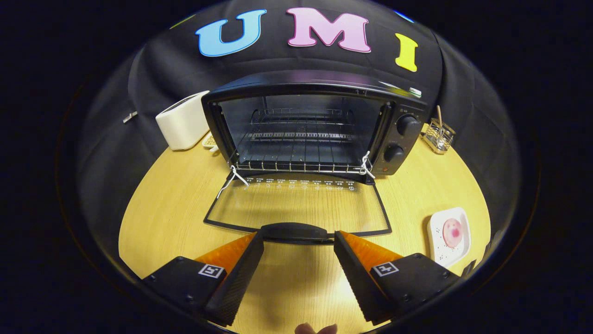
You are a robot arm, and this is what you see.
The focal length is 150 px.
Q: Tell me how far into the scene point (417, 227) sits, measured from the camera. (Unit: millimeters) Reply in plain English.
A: Point (417, 227) sits 201 mm from the camera.
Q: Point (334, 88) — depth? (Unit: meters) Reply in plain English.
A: The camera sees point (334, 88) at a depth of 0.15 m.
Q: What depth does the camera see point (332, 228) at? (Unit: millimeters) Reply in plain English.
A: The distance between the lens and point (332, 228) is 220 mm.
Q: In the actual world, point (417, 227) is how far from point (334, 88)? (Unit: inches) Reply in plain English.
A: Straight-line distance, point (417, 227) to point (334, 88): 12 in.
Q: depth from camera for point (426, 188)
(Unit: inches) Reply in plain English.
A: The camera is separated from point (426, 188) by 10 in.
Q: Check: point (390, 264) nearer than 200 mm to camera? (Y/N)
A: Y
